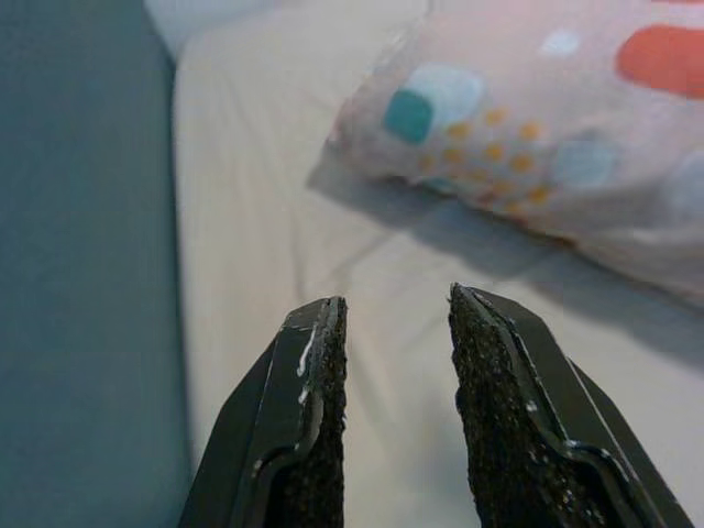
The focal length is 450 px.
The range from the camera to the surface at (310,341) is 0.08 metres.
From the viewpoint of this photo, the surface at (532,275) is 0.38 metres away.
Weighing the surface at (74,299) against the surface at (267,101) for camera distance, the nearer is the surface at (74,299).
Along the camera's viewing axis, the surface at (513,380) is 0.07 metres out.
